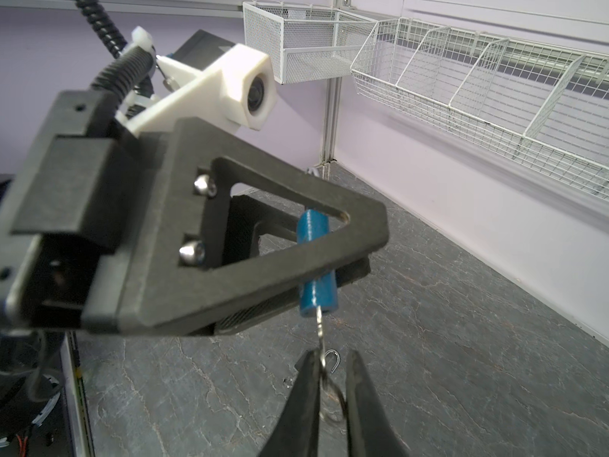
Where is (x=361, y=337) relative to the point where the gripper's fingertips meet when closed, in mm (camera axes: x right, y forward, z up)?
(92, 345, -128)

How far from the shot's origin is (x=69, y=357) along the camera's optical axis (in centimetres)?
42.3

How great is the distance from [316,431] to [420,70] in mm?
661

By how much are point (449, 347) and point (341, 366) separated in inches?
7.58

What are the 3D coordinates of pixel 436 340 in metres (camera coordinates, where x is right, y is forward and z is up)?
(0.234, 0.435, -0.184)

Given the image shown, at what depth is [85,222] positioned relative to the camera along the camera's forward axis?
0.07m

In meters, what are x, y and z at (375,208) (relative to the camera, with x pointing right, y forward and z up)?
(0.026, 0.091, 0.007)

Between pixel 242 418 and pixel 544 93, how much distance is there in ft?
2.21

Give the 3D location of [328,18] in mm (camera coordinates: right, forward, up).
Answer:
(63, 629, 499)

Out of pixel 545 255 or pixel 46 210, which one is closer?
pixel 46 210

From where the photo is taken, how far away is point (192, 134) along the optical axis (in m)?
0.09

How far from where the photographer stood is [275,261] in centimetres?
8.2

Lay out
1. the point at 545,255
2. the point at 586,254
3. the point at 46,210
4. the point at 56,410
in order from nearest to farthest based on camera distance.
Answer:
the point at 46,210 → the point at 56,410 → the point at 586,254 → the point at 545,255

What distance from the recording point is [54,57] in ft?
1.44

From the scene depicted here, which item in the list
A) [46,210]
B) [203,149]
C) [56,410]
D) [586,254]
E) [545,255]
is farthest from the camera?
[545,255]

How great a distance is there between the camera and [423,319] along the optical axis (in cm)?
46.2

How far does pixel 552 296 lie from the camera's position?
495mm

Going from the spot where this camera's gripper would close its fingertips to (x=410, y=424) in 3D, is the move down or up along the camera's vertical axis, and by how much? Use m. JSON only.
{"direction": "down", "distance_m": 0.209}

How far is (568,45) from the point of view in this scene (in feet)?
1.16

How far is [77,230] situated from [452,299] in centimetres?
56.8

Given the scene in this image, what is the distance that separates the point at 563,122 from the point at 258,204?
55.4cm

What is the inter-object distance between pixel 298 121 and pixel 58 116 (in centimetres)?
74.9

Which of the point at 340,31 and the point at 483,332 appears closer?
the point at 483,332

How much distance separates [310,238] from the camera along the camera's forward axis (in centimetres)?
9.9

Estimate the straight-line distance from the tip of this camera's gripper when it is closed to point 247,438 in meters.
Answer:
0.34

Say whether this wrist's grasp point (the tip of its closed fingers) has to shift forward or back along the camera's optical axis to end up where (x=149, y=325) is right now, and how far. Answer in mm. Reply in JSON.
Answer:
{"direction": "back", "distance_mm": 26}

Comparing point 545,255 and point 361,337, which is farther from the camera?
point 545,255
